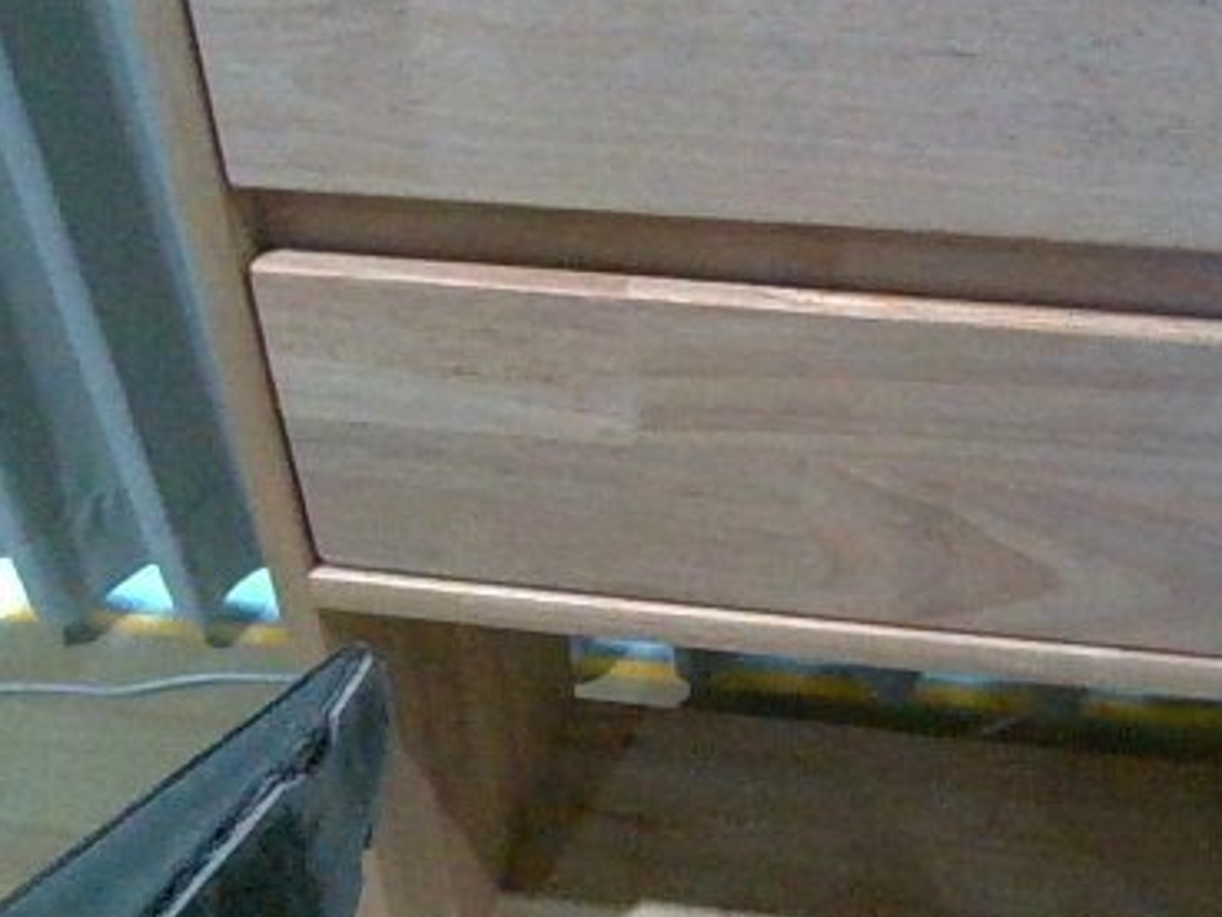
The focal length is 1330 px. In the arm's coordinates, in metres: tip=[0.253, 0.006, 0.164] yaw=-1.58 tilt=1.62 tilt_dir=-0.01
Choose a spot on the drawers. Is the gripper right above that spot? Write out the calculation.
Drawers: at (997, 11)
Going straight down, the gripper lands: below the image
Error right in the image ≈ 0.047 m
Error up in the image ≈ 0.294 m
Image right, in the arm's axes = (cos(yaw), sin(yaw)) = (cos(-1.58), sin(-1.58)) = (-0.009, -1.000)
Image up, in the arm's axes = (-sin(yaw), cos(yaw)) = (1.000, -0.009)
Move = error right × image right + error up × image up = 0.047 × (-0.009, -1.000) + 0.294 × (1.000, -0.009) = (0.294, -0.050) m
Goal = tip + move = (0.253, 0.006) + (0.294, -0.050) = (0.547, -0.044) m
Distance to move = √(0.294² + (-0.050)²) = 0.298 m
Lined up (within 0.02 m)? 0.298 ≥ 0.02, so no
